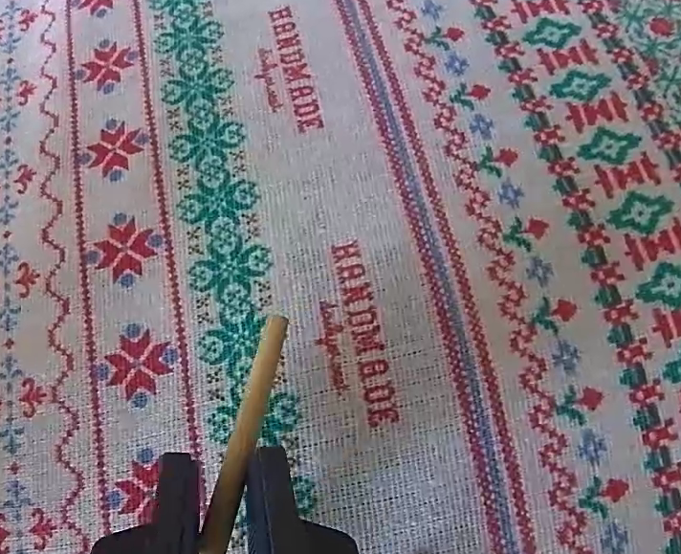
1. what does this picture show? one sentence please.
it shows a black gripper with a slim tan stick between its jaws over a colorful patterned cloth.
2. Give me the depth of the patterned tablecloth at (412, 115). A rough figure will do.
17 cm
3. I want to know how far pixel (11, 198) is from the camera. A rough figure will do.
17 cm
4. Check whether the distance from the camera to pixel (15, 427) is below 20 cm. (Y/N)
Y
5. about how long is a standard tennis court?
a standard tennis court is about 23.8 metres (78 feet) long.
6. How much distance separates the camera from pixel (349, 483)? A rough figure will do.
13 cm
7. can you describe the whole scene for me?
a black two-fingered gripper is at the bottom of the view with a thin tan stick between its jaws. behind it is a light woven cloth covered in red, green and blue folk-style patterns, with the word "handmade" printed on it in red.
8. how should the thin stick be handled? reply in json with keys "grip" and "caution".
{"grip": "hold it firmly but gently across its thin sides", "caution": "avoid bending it or squeezing too hard, since it could snap or slip"}
